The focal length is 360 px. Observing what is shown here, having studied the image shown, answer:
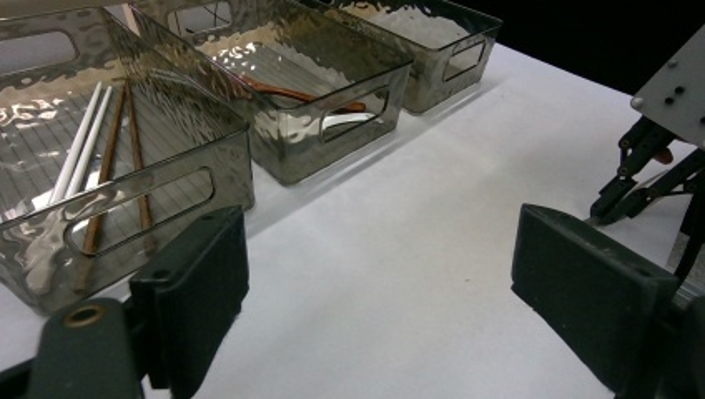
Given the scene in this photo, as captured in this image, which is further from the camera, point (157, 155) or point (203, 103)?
point (157, 155)

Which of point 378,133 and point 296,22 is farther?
point 296,22

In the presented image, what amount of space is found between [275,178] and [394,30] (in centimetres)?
35.9

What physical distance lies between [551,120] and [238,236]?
1.477 feet

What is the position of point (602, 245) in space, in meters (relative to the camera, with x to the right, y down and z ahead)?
(0.052, 0.009, 0.074)

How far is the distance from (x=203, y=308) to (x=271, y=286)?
17.5 cm

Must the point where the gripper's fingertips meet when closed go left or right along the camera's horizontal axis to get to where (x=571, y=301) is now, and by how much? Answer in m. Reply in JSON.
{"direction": "right", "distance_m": 0.038}

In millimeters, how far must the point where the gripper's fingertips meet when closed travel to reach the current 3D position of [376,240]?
166

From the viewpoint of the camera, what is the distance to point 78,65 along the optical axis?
364mm

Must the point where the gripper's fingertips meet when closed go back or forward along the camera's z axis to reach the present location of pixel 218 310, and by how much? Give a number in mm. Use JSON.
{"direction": "back", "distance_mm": 35}

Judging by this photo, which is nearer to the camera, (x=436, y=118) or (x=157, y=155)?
(x=157, y=155)

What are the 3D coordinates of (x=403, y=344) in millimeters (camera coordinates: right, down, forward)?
(31, 90, 223)

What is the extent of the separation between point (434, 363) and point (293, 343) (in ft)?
0.282

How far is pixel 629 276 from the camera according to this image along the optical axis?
6.5 centimetres

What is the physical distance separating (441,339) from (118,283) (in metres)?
0.208

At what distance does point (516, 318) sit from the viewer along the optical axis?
244mm

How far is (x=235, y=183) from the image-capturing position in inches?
10.02

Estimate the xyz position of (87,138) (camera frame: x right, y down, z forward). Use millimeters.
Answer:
(-234, -54, 315)

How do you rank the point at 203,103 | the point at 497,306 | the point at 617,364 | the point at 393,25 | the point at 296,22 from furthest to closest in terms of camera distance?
1. the point at 393,25
2. the point at 296,22
3. the point at 203,103
4. the point at 497,306
5. the point at 617,364

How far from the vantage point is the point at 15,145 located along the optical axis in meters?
0.306

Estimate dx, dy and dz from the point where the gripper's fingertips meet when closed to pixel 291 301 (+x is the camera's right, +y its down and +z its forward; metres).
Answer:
(-0.049, 0.059, 0.121)

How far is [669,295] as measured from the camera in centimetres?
6.1

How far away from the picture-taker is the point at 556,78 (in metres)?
0.521

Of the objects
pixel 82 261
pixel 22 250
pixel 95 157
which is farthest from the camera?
pixel 95 157

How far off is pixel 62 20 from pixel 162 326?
40.5cm

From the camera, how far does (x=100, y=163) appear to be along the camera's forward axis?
0.984 ft

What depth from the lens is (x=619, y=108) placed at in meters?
0.475
